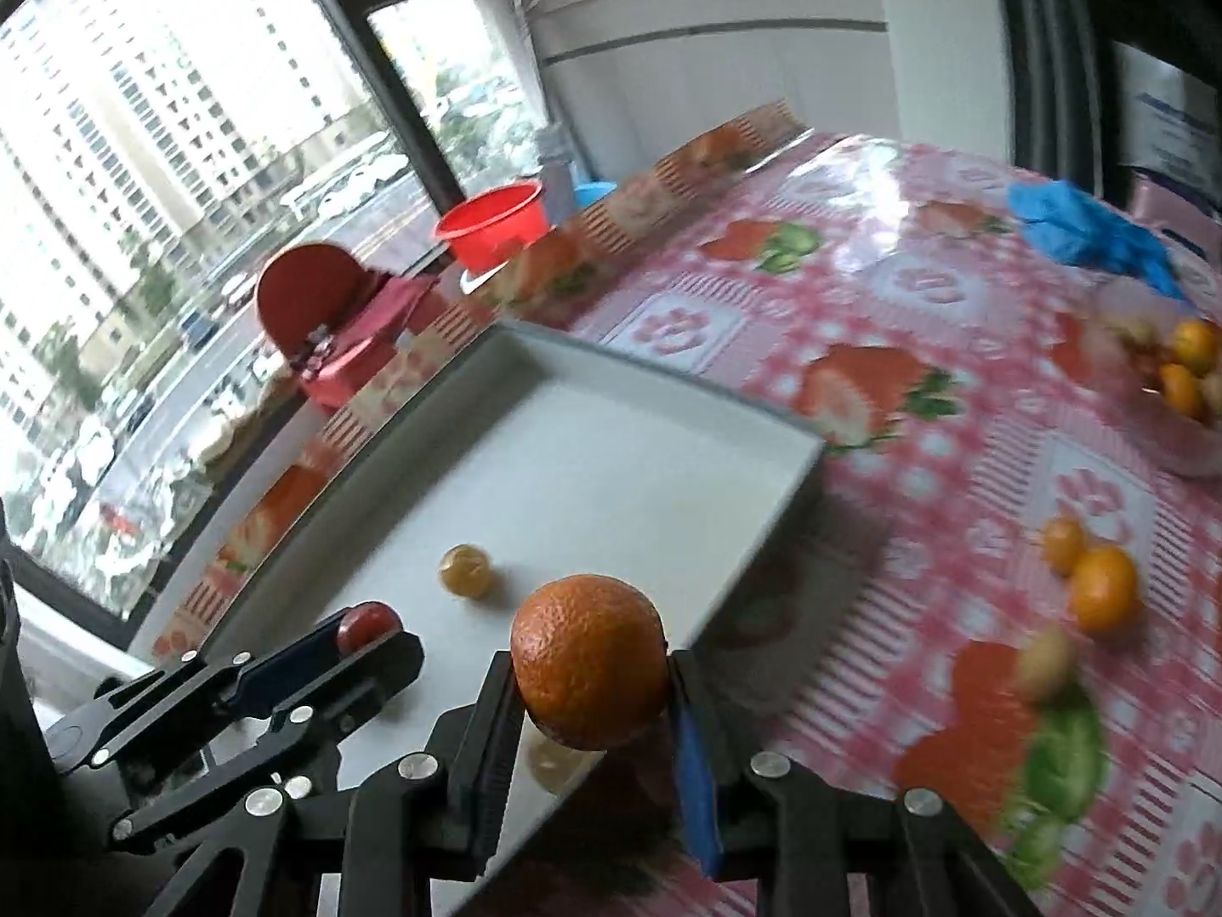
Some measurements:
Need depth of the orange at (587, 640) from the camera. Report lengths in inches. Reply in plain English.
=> The orange at (587, 640) appears at a camera distance of 3.9 in.
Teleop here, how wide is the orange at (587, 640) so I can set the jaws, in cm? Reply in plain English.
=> To grasp the orange at (587, 640), the gripper must open about 3.1 cm.
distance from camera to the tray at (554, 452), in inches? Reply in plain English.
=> The range from the camera to the tray at (554, 452) is 10.3 in.
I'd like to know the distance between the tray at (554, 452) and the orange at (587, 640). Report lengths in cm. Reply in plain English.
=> Straight-line distance, the tray at (554, 452) to the orange at (587, 640): 17.6 cm.
